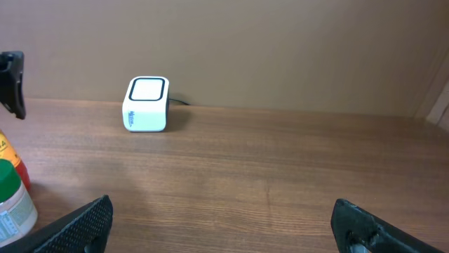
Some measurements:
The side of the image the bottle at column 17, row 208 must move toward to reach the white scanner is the right.
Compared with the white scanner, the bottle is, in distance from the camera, closer.
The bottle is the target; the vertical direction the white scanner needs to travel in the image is down.
